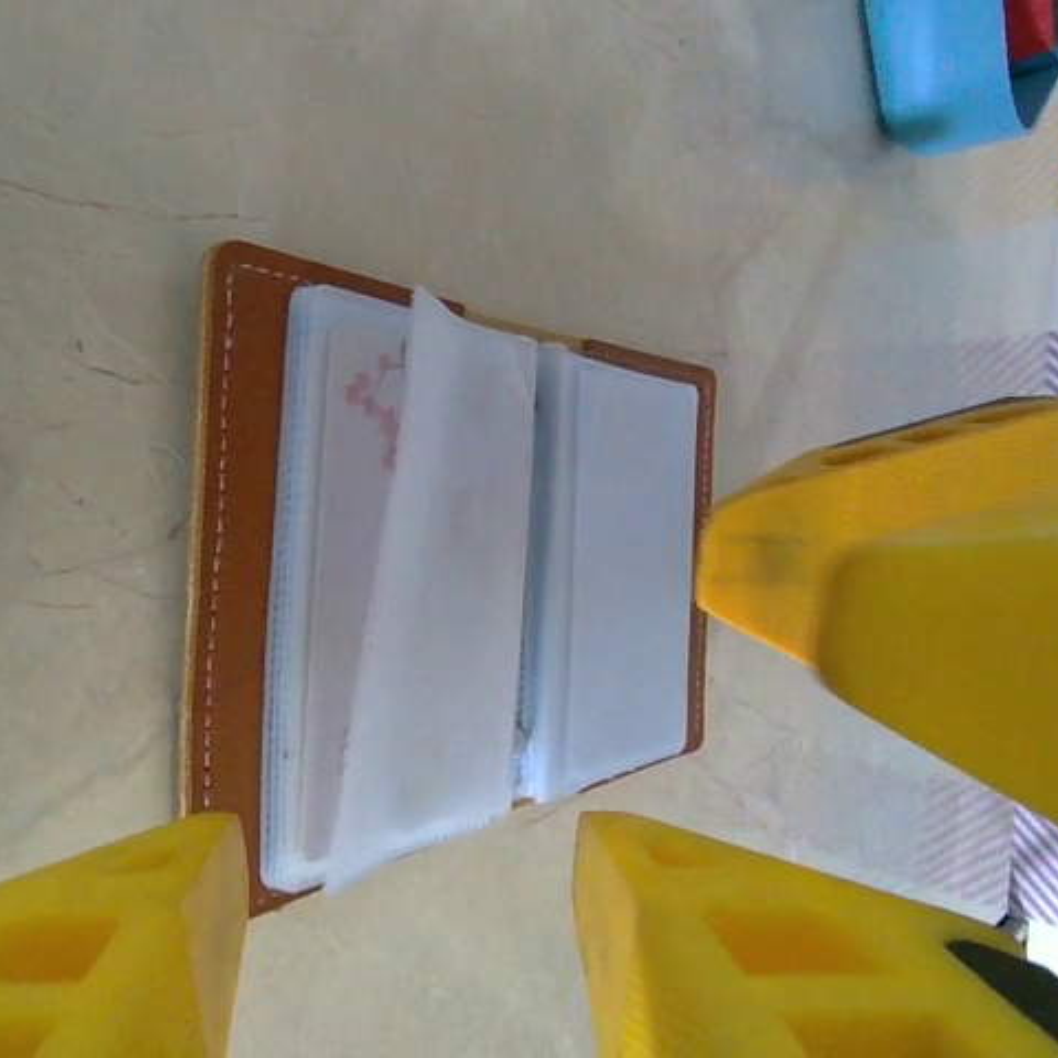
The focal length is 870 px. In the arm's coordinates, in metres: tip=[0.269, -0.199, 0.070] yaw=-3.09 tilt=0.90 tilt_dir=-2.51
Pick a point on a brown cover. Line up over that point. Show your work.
Brown cover: at (250, 281)
Spot straight below the gripper: (152, 766)
Gap right in the picture: about 0.010 m
Gap up in the picture: about 0.072 m
Picture right, in the arm's axes = (cos(yaw), sin(yaw)) = (cos(-3.09), sin(-3.09)) = (-0.999, -0.052)
Picture up, in the arm's axes = (-sin(yaw), cos(yaw)) = (0.052, -0.999)
Move = gap right * picture right + gap up * picture up = 0.010 * (-0.999, -0.052) + 0.072 * (0.052, -0.999) = (-0.006, -0.072) m
Goal = tip + move = (0.269, -0.199) + (-0.006, -0.072) = (0.263, -0.271) m
Distance to move = sqrt((-0.006)^2 + (-0.072)^2) = 0.072 m
Lined up before the move (within 0.02 m)? 0.072 >= 0.02, so no
